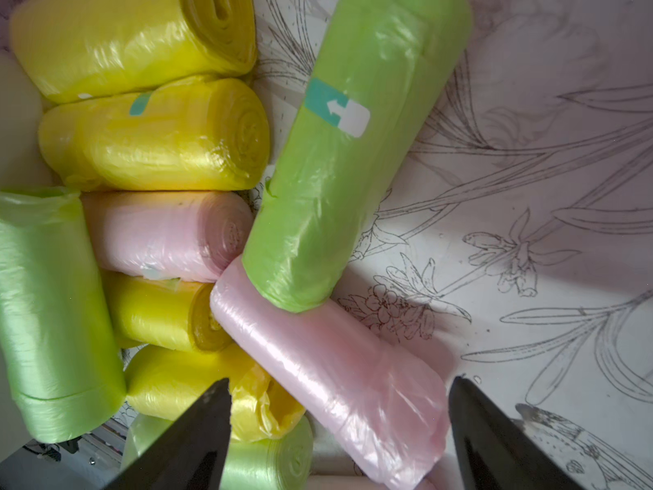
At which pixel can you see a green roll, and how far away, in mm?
(349, 161), 105 mm

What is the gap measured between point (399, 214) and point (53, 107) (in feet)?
0.711

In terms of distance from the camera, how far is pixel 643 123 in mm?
98

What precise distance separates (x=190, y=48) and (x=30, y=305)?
0.490 feet

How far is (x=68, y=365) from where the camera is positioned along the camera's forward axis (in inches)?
6.65

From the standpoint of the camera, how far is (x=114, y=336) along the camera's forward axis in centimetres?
19.7

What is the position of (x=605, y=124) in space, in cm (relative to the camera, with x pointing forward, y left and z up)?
(10.3, -11.1, 4.5)

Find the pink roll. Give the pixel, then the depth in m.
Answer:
[337,339], 0.141 m

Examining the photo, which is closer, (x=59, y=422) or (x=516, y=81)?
(x=516, y=81)

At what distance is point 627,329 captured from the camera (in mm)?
115

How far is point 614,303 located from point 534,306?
0.029 metres

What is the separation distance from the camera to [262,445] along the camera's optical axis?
17.5 centimetres

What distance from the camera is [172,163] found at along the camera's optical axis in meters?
0.140

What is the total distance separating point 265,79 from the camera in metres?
0.157

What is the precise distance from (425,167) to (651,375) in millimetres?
133

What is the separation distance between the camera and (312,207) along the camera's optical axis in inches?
4.56

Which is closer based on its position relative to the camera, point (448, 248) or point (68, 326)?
point (448, 248)

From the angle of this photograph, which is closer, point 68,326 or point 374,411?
point 374,411

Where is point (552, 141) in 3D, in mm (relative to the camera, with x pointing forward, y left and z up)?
(111, -96, 41)
